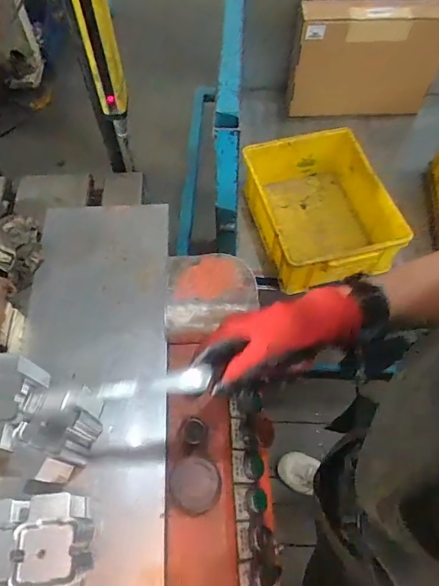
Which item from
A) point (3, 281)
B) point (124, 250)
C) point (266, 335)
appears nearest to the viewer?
point (266, 335)

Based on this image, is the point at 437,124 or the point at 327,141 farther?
the point at 437,124

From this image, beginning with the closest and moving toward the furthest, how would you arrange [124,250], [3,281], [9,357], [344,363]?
[344,363] → [9,357] → [3,281] → [124,250]

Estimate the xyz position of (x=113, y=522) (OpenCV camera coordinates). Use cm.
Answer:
(-12.1, 26.2, 48.8)

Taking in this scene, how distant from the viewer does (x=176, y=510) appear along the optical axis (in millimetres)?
497

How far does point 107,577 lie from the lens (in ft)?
1.518

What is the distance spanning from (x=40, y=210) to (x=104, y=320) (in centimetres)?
24.9

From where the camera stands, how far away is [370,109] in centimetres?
119.5

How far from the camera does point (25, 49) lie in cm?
211.1

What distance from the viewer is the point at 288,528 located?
1.221 m

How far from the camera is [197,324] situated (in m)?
0.586

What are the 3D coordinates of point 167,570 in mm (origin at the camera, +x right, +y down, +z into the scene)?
(-57, 305, 471)

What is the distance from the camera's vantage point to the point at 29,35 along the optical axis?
83.84 inches

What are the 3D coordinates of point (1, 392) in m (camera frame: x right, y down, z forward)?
(-0.241, 0.110, 0.472)

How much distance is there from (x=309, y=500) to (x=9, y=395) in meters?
1.035

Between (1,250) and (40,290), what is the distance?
76 mm

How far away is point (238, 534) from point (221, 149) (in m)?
0.513

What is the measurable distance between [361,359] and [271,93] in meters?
0.966

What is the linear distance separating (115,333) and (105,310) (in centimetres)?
3.6

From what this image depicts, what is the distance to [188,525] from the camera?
1.617ft

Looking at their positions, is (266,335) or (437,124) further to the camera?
(437,124)

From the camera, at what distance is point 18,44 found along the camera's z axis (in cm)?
203.7

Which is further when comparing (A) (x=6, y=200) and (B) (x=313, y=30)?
(B) (x=313, y=30)
